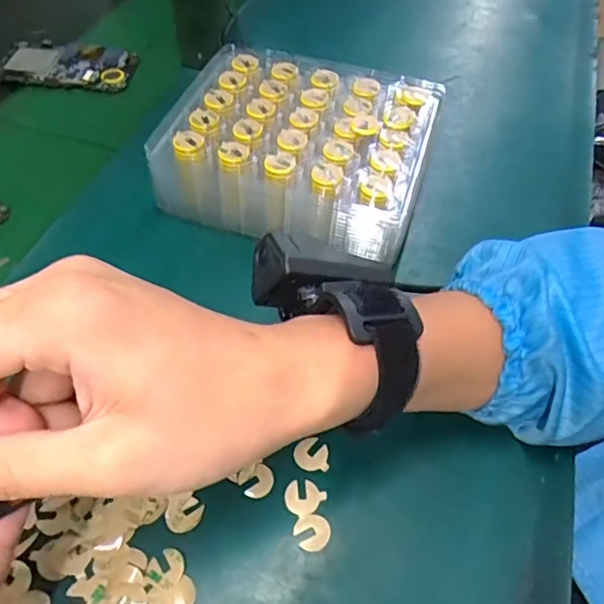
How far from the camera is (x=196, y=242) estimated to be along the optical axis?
38.9 cm

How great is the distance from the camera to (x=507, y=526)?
283 mm

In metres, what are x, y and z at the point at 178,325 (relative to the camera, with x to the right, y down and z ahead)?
(-0.042, 0.008, 0.193)

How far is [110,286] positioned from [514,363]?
178 millimetres

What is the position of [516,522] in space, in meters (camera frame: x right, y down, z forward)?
(0.108, 0.111, 0.284)

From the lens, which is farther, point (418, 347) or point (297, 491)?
point (297, 491)

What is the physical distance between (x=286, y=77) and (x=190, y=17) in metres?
0.100

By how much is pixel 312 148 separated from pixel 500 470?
0.731 feet

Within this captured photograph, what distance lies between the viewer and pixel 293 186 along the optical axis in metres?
0.347

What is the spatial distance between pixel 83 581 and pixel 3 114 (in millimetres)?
385

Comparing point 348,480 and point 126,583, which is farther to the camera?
point 348,480

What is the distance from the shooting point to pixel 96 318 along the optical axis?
0.174 meters

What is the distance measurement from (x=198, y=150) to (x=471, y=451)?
0.243m

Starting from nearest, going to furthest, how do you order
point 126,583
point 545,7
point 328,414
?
point 328,414 → point 126,583 → point 545,7

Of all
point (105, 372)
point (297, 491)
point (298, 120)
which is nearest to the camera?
point (105, 372)

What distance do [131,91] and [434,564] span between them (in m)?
0.446

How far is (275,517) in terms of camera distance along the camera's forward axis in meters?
0.280

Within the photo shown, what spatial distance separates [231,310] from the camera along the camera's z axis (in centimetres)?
38.3

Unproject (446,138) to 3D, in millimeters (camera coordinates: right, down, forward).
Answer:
(118, -134, 460)

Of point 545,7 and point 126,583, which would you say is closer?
point 126,583

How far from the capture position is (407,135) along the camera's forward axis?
373mm

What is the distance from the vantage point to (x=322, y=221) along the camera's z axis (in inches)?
13.89

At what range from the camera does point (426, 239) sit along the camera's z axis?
0.393m
